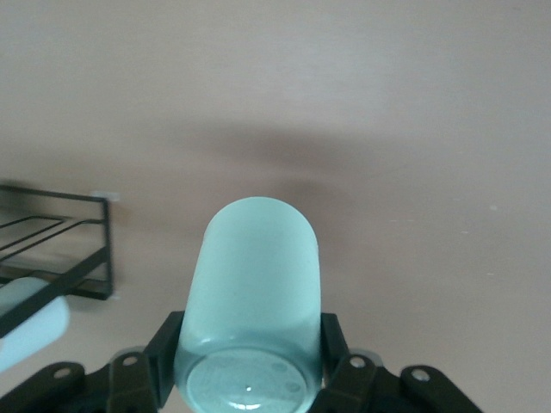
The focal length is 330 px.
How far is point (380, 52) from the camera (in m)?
0.316
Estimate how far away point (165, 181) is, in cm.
37.3
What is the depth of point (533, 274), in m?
0.373
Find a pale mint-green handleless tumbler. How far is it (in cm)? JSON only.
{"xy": [250, 353], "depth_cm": 11.1}
